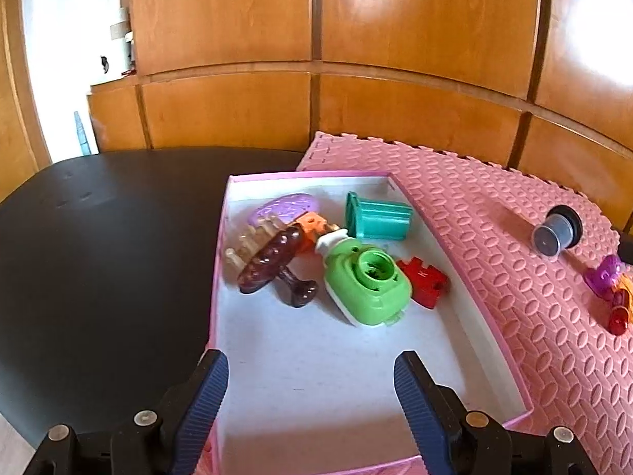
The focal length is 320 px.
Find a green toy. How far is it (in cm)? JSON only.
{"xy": [365, 281], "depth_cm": 20.5}
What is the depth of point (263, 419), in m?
0.17
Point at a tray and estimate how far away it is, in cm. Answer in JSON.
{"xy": [311, 407], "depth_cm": 18.0}
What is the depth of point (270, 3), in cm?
38.2
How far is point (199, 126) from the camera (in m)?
0.57
